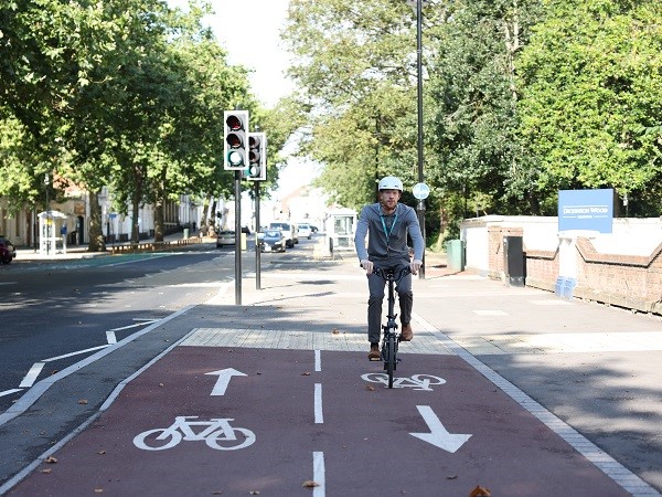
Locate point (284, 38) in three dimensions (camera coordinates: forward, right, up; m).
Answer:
(47.19, -2.15, 9.65)

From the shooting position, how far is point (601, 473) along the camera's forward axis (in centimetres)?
622

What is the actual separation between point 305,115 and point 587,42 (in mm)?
13835

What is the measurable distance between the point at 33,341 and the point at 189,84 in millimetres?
26307

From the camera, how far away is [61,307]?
767 inches

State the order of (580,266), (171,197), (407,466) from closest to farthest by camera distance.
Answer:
1. (407,466)
2. (580,266)
3. (171,197)

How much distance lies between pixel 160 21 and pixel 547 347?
153 ft

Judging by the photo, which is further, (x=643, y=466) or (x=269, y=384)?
(x=269, y=384)

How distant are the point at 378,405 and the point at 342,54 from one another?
3817 cm

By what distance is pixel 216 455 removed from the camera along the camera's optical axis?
6.66 metres

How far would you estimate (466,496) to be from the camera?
18.4 feet

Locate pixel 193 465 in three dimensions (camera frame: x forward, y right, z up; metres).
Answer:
(6.37, -0.85, -1.34)

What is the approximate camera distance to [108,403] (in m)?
8.59

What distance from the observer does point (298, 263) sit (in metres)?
44.7

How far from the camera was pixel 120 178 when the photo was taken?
65.6 meters

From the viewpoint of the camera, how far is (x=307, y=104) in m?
47.2

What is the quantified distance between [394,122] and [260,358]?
118 ft

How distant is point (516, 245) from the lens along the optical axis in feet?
89.1

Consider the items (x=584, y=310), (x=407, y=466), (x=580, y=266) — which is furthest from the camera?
(x=580, y=266)

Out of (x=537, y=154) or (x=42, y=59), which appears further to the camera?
(x=537, y=154)

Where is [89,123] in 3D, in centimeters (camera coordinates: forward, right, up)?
(3475, -815, 423)

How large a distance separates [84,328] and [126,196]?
189 feet

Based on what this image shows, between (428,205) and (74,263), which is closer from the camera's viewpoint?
(74,263)
